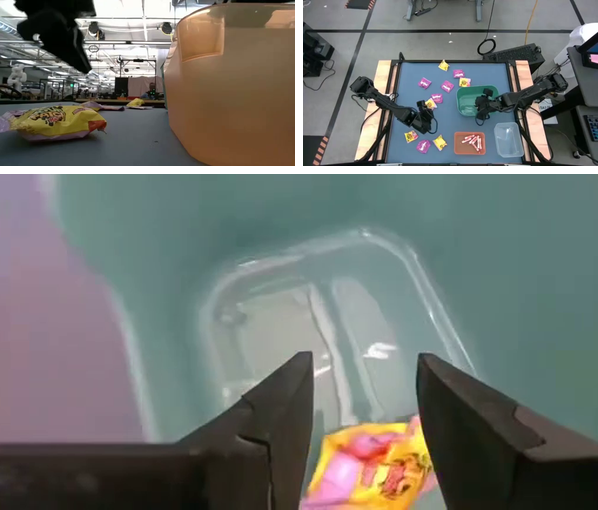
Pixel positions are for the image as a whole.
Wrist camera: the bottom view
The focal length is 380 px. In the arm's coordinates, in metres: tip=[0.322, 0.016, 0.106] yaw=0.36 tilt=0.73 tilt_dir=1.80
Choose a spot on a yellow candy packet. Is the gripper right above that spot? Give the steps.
Yellow candy packet: pixel (374, 462)
Going straight down, the gripper lands at: (329, 402)
Error right in the image ~ 0.018 m
Error up in the image ~ -0.029 m
Image right, in the arm's axes = (cos(yaw), sin(yaw)) = (cos(0.36), sin(0.36)) = (0.936, 0.352)
Image up, in the arm's axes = (-sin(yaw), cos(yaw)) = (-0.352, 0.936)
Move = error right * image right + error up * image up = 0.018 * (0.936, 0.352) + (-0.029) * (-0.352, 0.936) = (0.027, -0.021) m
Goal = tip + move = (0.322, 0.016) + (0.027, -0.021) = (0.349, -0.005) m
Length of the move = sqrt(0.027**2 + (-0.021)**2) = 0.034 m
Lined up (within 0.02 m)? 0.034 >= 0.02, so no
